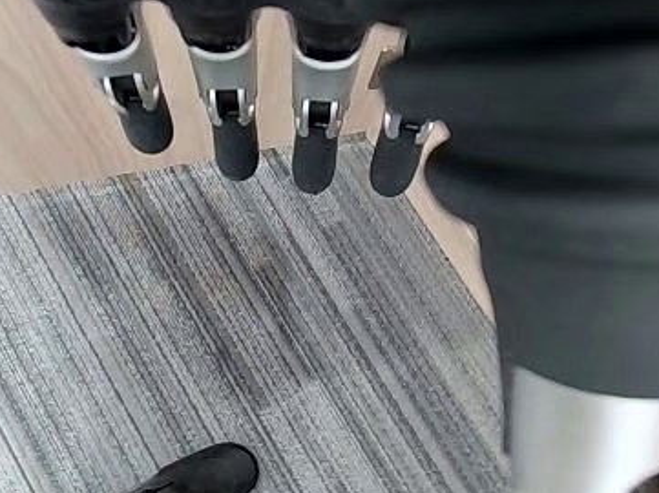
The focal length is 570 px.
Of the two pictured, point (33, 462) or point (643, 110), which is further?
point (33, 462)

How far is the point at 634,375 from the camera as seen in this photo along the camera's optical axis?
0.06 metres

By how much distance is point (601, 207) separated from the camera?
0.170ft

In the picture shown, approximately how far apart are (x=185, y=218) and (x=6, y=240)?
0.18 m

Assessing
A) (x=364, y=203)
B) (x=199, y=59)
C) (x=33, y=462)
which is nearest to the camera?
(x=199, y=59)

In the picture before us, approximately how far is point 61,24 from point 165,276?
46.6 cm

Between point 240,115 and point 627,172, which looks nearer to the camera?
point 627,172

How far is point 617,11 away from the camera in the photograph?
4.8 cm

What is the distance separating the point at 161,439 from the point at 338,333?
0.669 feet

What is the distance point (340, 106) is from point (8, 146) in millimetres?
400

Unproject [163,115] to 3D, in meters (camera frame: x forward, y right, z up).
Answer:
(0.179, -0.051, 0.040)

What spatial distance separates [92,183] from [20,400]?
9.05 inches

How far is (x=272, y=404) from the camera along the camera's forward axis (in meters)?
0.54

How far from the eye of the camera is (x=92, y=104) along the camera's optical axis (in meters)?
0.43

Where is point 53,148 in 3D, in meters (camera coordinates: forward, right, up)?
(0.483, -0.235, 0.082)

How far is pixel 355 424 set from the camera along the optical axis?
1.799 feet

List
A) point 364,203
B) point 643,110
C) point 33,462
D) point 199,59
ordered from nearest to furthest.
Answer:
point 643,110 → point 199,59 → point 33,462 → point 364,203

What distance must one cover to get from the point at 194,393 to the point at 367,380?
173mm

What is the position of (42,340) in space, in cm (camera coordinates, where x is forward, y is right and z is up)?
(52.9, -28.1, -9.0)

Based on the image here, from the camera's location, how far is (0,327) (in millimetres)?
527

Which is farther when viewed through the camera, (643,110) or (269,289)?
(269,289)

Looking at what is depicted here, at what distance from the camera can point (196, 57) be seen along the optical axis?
15.1 centimetres

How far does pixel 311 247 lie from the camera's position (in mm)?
601
